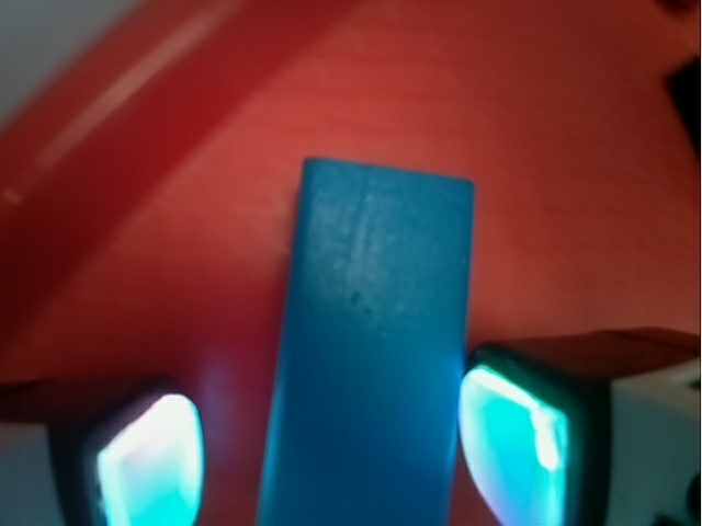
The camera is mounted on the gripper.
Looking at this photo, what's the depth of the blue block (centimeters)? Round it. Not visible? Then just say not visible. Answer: Approximately 6 centimeters.
